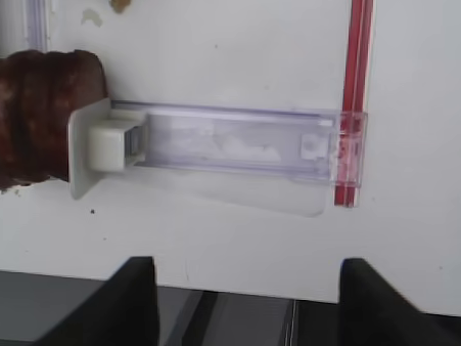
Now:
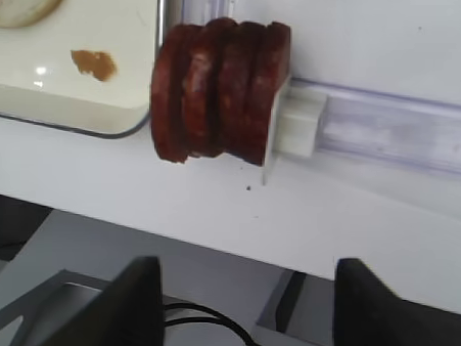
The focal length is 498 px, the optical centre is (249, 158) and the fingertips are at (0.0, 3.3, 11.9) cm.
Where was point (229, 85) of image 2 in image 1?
[32, 110]
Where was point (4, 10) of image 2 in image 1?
out of view
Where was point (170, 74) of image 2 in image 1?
out of view
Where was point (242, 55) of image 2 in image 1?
[41, 81]
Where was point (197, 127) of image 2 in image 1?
[5, 152]
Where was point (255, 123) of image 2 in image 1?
[59, 142]
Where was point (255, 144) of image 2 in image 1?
[63, 162]
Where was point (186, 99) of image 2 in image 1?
out of view
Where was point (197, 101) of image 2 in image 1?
[0, 128]
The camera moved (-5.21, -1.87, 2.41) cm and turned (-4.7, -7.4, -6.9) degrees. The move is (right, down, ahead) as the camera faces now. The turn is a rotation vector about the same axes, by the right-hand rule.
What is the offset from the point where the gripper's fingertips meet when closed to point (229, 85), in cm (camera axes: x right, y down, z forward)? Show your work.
Same point in image 1: (32, 110)
Lens distortion: small
Without the rotation = (32, 110) rotated by (4.7, 7.4, 6.9) degrees = (112, 50)
Disparity in x = 112 - 229 = -117 px
Pixels from centre = 112 - 249 = -137 px
Depth = (focal length * move right - pixels from centre * move ahead) / disparity = (498 * (-5.21) - (-137) * 2.41) / (-117) = (-2594.58 - (-330.17)) / (-117) = -2264.41 / (-117) = 19.4 cm
Right of the camera = (x - centre x) * depth / focal length = (229 - 249) * 19.4 / 498 = -0.8 cm
Down from the camera = (y - centre y) * depth / focal length = (85 - 158) * 19.4 / 498 = -2.8 cm
Offset = (right, down, depth) - fingertips = (-0.8, -2.8, 19.4) - (0.0, 3.3, 11.9) = (-0.8, -6.1, 7.5) cm
If I closed now, would that point be between the fingertips? no
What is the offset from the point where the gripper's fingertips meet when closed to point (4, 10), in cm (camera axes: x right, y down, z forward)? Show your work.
Same point in image 1: out of view, so can't triangulate
Estimated depth ~ 25.6 cm
Right of the camera ~ -12.4 cm
Down from the camera ~ -7.5 cm
Offset = (right, down, depth) - fingertips = (-12.4, -7.5, 25.6) - (0.0, 3.3, 11.9) = (-12.4, -10.8, 13.7) cm
If I closed now, would that point be between the fingertips? no
